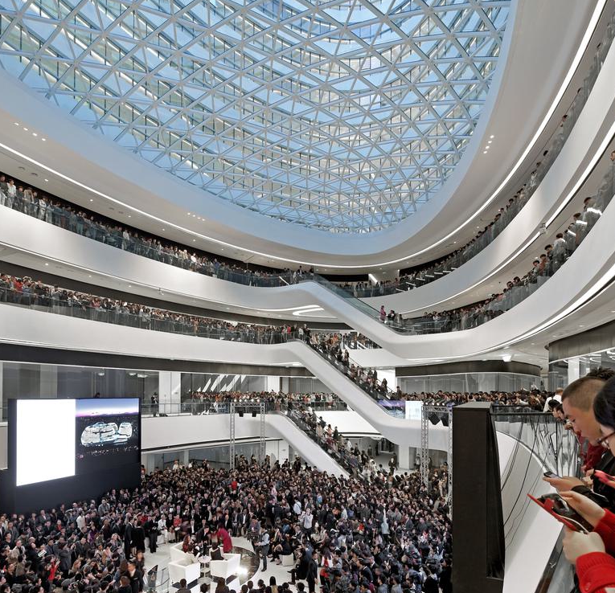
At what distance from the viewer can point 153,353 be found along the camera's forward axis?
93.7 ft

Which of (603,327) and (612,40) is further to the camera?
(603,327)

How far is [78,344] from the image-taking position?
24.1 metres

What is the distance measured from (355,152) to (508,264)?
1166 cm

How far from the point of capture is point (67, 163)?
2385cm

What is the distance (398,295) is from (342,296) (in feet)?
15.8

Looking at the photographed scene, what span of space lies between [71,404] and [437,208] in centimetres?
2024

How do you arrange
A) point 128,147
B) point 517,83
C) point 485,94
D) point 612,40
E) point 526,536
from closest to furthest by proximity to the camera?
point 526,536, point 612,40, point 517,83, point 485,94, point 128,147

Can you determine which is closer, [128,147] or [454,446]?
[454,446]

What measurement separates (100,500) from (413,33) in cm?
2122

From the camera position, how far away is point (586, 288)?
1291 cm

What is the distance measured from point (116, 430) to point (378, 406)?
12399 mm

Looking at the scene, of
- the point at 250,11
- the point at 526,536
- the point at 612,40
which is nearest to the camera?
the point at 526,536

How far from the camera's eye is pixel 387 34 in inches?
969

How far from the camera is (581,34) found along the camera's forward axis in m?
14.3

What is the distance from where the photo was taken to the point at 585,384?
373 centimetres

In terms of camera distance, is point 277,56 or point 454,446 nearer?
point 454,446

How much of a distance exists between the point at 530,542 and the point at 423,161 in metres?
28.9

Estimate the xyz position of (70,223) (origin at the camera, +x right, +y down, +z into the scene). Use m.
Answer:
(-10.82, -3.32, 25.77)

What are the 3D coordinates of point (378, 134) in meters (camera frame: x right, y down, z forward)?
(3.94, -9.07, 32.02)

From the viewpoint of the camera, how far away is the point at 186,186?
31329 millimetres

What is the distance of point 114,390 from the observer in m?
29.2

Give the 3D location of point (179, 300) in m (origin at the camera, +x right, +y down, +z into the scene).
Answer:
(-8.03, 0.26, 35.98)
